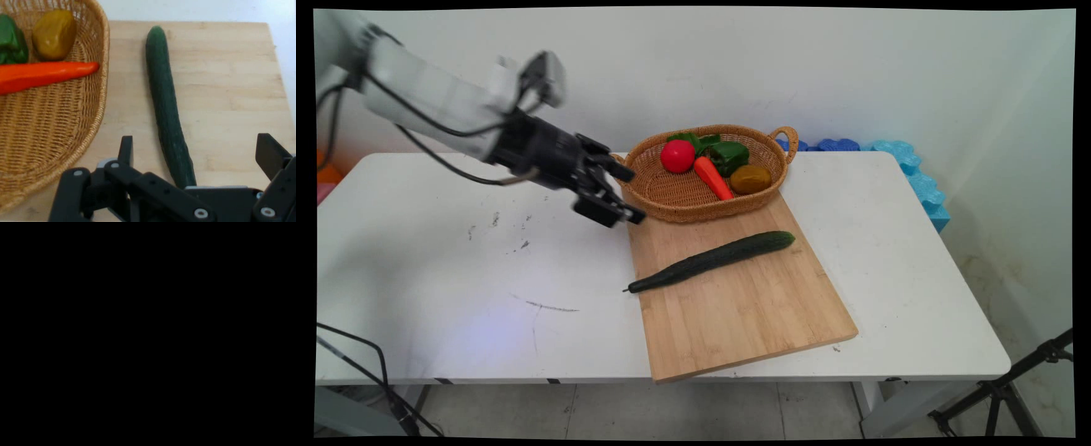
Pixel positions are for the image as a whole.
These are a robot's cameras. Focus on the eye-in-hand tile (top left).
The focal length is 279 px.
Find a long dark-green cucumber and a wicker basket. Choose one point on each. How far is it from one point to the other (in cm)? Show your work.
Long dark-green cucumber: pixel (167, 111), depth ~ 40.3 cm
Wicker basket: pixel (50, 152), depth ~ 39.7 cm
Difference in the image plane ~ 17.5 cm
Depth difference = 40.3 - 39.7 = 0.6 cm
Distance = sqrt(difference in the image plane**2 + depth difference**2) = sqrt(17.5**2 + 0.6**2) = 17.5 cm
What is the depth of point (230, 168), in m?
0.398
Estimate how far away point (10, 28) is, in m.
0.429
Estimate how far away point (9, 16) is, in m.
0.452
